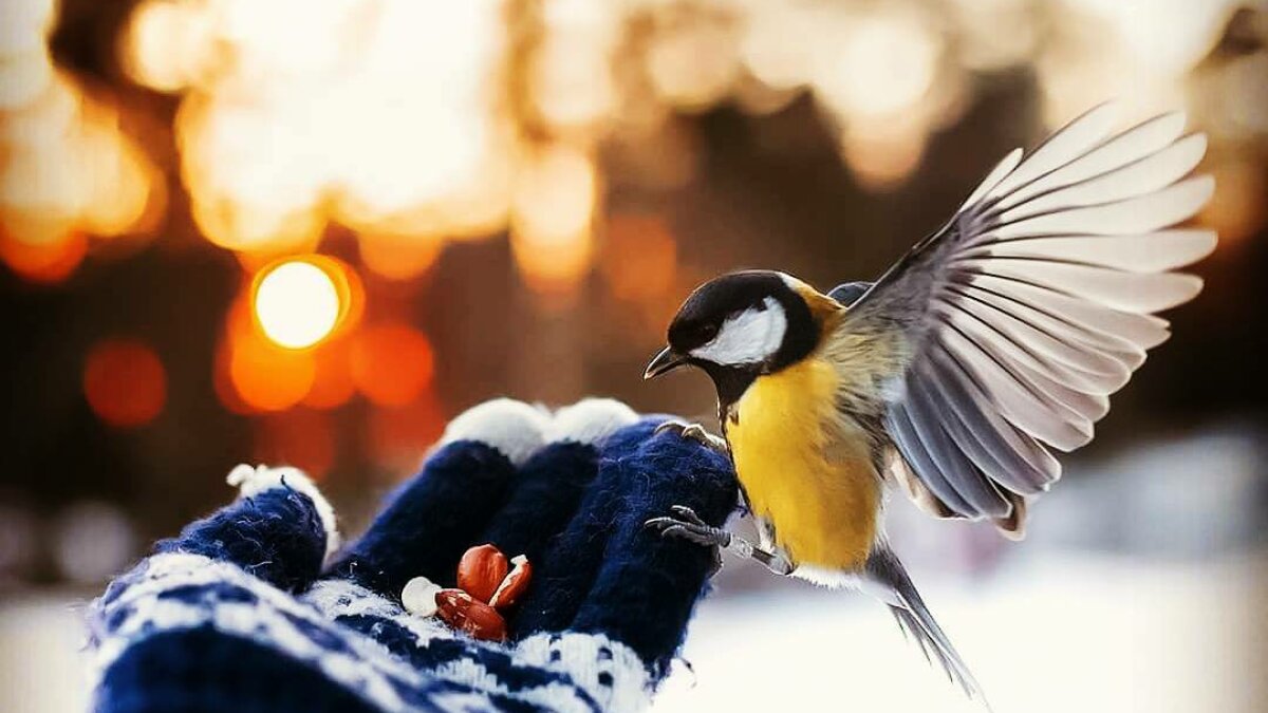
[request] Tell me the distance between the camera and the knitted mitten at x=349, y=603. [metres]
[reply] 0.337 meters
[request] Along the viewing direction, how far away is pixel x=1003, y=397? [metres]
[reply] 0.301 meters
[request] Measure the straight-line distance from the knitted mitten at x=349, y=603 to pixel x=887, y=424. [metres]
[reply] 0.114 meters
[request] Please verify whether the lens is less than 0.2 meters from pixel x=548, y=473. Write 1 for yes and 0 for no.
[reply] 0
[request] How far does the camera sit from pixel x=913, y=366? [metres]
[reply] 0.308 meters
[request] Quick one: depth of pixel x=887, y=424? [metres]
[reply] 0.313 meters
[request] Work out how far pixel x=913, y=366 is from pixel x=548, y=473. [metres]
[reply] 0.099 meters
